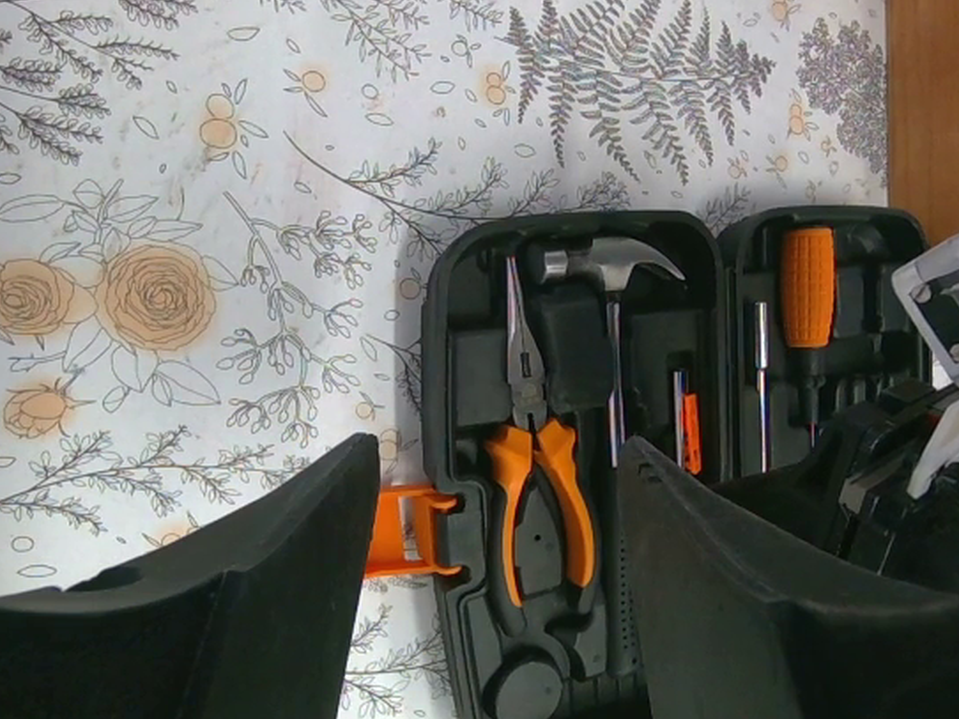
If a robot sorting these two by position mixed up its rule and ordered them left-to-right instead of right-to-left, which comes first, the hammer @ <611, 262> or the screwdriver @ <805, 284>? -> the hammer
If you push the screwdriver @ <805, 284> sideways from its right side, as seen from the camera, does it move toward the gripper or away from the gripper? -> toward the gripper
